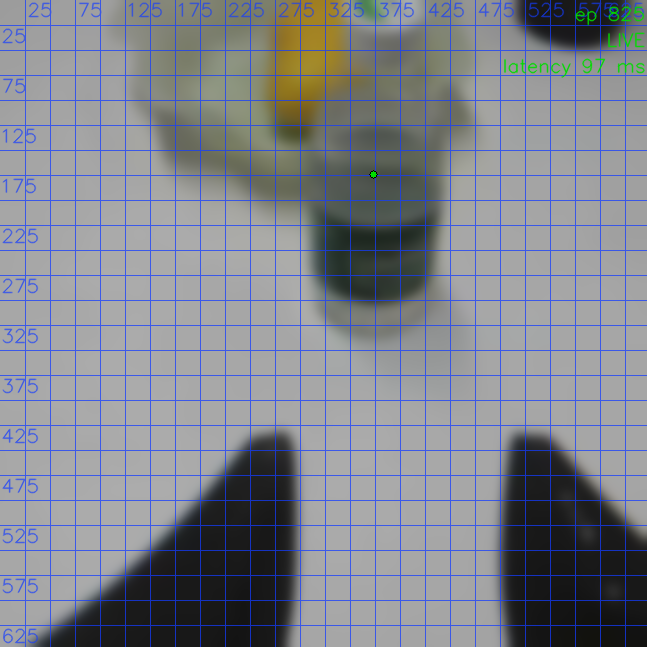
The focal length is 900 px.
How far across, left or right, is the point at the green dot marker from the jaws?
Left by 0.6 centimetres.
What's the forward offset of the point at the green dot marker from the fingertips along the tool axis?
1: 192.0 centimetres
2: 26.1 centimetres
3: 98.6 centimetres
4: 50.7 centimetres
2
